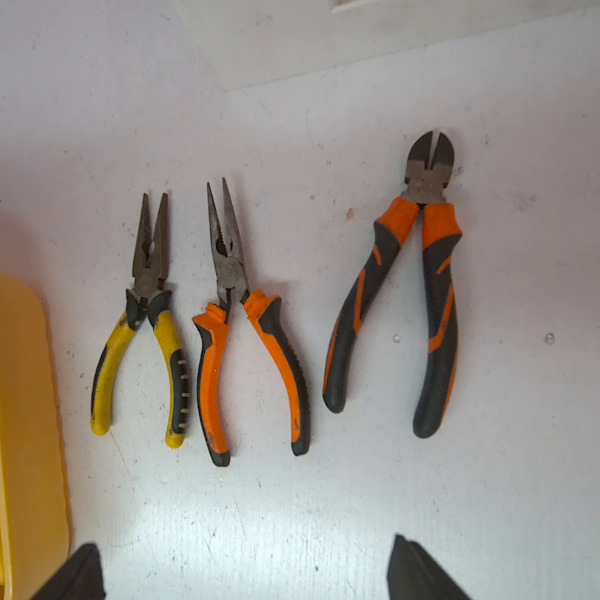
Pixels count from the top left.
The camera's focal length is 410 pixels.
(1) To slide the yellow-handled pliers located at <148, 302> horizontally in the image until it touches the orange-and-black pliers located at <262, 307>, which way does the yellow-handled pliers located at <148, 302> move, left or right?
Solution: Right.
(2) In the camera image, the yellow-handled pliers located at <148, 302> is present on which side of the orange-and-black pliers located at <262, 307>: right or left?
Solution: Left.
